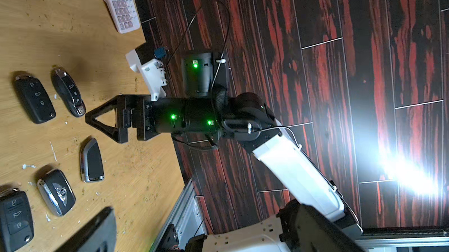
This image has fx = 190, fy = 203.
Operator: What is the forward (approach-axis) distance from the jaw tips to the black key seen at (67, 90) (millimetres)?
Robot: 245 mm
Operator: Guess how far the car key seen at (35, 100) is from the lens. [millimetres]
Robot: 283 mm
Operator: In this picture, the black key seen at (67, 90) is left of the gripper or right?
Robot: left
Operator: How far must the arm move sideways so the gripper is aligned with the car key seen at (35, 100) (millimetres)?
Robot: 253 mm left
